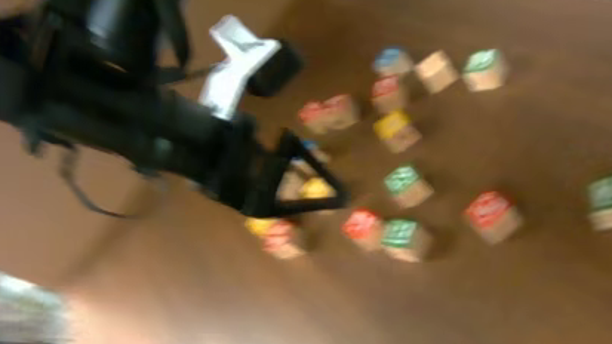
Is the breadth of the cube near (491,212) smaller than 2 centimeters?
no

